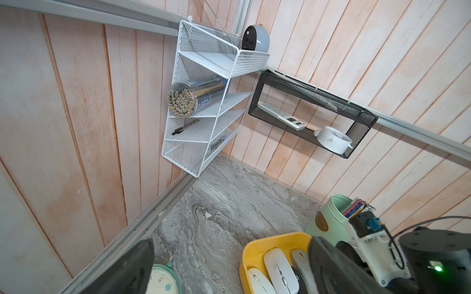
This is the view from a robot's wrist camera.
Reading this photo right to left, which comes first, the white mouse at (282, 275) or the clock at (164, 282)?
the white mouse
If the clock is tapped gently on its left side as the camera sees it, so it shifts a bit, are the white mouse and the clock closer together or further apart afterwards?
closer together
